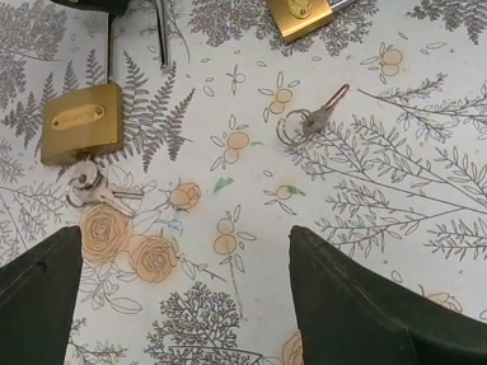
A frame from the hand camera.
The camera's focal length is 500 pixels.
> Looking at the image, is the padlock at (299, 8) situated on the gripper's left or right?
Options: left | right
right
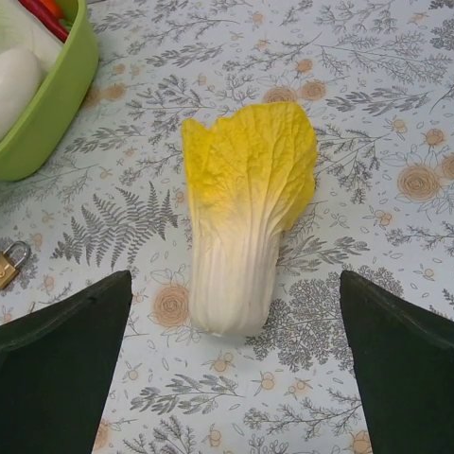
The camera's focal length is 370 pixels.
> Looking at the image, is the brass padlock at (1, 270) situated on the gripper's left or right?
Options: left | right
left
